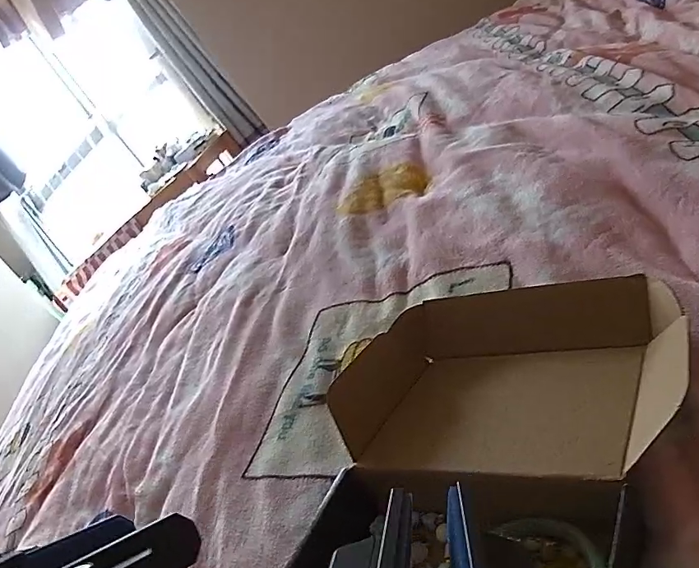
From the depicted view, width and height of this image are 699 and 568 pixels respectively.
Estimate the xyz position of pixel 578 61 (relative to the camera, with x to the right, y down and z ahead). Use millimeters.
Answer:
(291, -315, 587)

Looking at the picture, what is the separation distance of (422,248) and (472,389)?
18.8 centimetres

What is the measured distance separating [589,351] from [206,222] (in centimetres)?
93.9

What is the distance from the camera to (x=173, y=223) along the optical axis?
4.148 ft

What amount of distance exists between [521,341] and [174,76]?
8.581ft

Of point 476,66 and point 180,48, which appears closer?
point 476,66

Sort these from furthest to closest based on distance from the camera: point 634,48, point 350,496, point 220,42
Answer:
point 220,42 → point 634,48 → point 350,496

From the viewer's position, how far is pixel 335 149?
916 millimetres

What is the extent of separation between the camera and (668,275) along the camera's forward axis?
256mm

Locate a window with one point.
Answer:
[30, 103]

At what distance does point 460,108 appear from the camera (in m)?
0.684

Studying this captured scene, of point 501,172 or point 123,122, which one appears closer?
point 501,172

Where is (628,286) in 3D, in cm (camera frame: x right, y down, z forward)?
(14.9, -0.3, 24.4)

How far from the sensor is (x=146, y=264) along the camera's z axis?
3.626 ft

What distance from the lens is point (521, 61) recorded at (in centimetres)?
73.3

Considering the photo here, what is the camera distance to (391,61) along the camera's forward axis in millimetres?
1775

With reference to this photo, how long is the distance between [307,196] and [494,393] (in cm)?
53.4

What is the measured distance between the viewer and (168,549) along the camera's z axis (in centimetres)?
14.1
